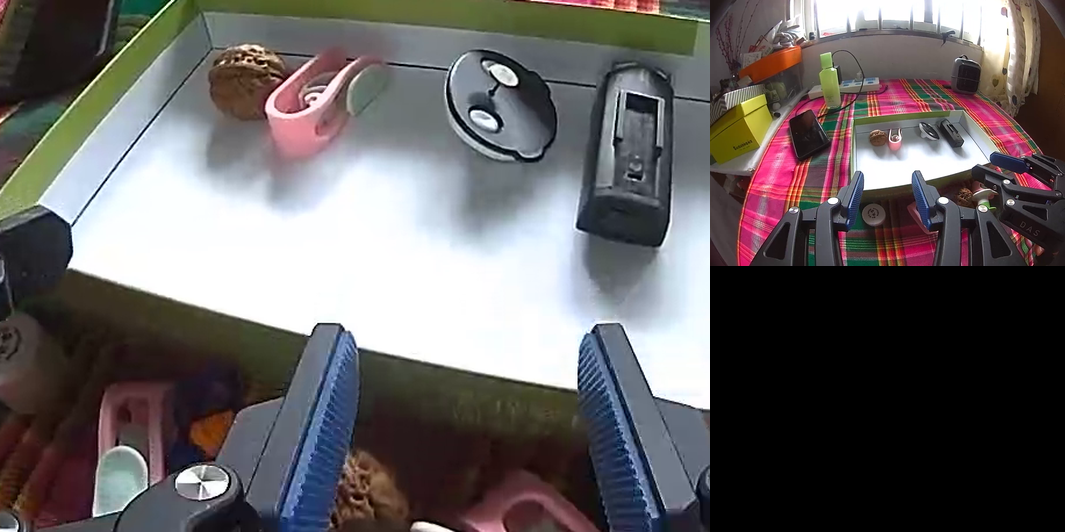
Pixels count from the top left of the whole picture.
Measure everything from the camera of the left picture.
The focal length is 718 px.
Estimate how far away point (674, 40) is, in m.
0.241
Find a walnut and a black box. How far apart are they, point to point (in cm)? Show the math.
Walnut: at (247, 79), depth ≈ 24.9 cm
Black box: at (630, 154), depth ≈ 21.0 cm
Gap in the image plane ≈ 13.1 cm
Depth gap = 24.9 - 21.0 = 3.9 cm
Total distance = √(gap in the image plane² + depth gap²) = √(13.1² + 3.9²) = 13.7 cm
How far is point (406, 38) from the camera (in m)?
0.269
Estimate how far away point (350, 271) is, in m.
0.212
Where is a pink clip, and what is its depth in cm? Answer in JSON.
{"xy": [319, 97], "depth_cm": 24.5}
